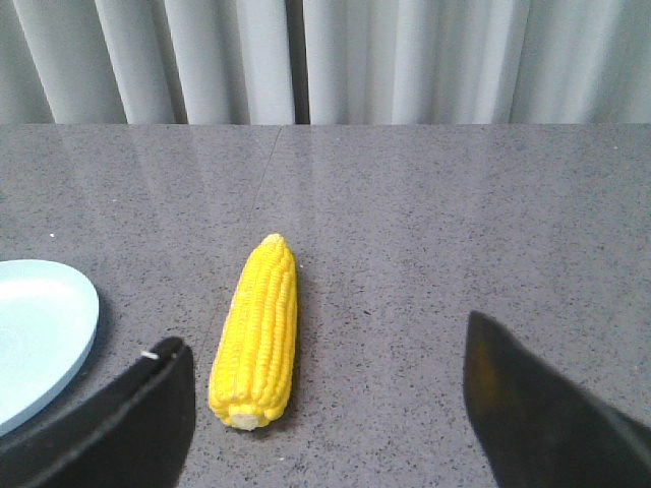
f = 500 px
Operator: How far forward is the plate at column 48, row 300, measured from the fingertips along where the gripper points? Answer in inches.
Robot: 10.7 inches
Operator: How far forward is the corn at column 249, row 385, measured from the fingertips along where the gripper points? Answer in inches.
Robot: 5.9 inches
Operator: How big is the sideways gap from the hand to the plate at column 48, row 300, and which way? Answer in inches.
Robot: 9.1 inches to the left
Operator: Given the wrist camera frame, should the end effector be moved up or down to point directly at the corn at column 249, row 385?
Robot: down
Operator: Where does the corn at column 249, row 385 sit laterally compared with the fingertips? Answer in inches.
Robot: 1.9 inches to the left
